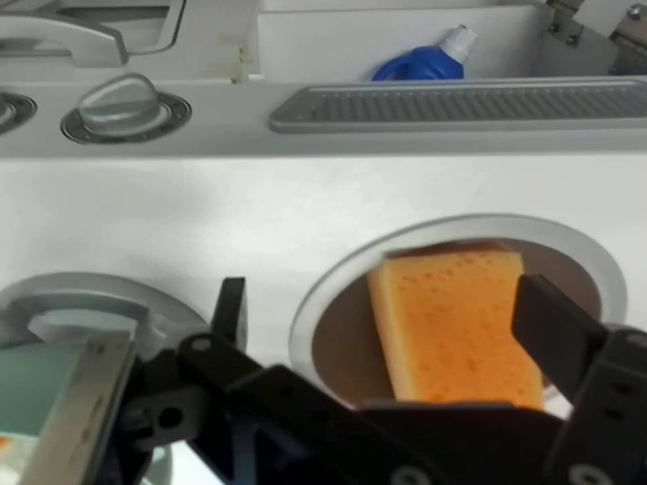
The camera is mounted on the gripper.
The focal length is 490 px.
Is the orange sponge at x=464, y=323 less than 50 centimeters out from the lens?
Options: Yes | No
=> Yes
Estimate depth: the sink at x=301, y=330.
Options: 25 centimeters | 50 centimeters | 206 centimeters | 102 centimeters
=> 25 centimeters
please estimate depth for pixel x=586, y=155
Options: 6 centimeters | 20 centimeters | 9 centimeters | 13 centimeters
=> 20 centimeters
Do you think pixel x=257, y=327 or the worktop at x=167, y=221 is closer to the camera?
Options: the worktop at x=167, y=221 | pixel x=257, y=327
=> the worktop at x=167, y=221
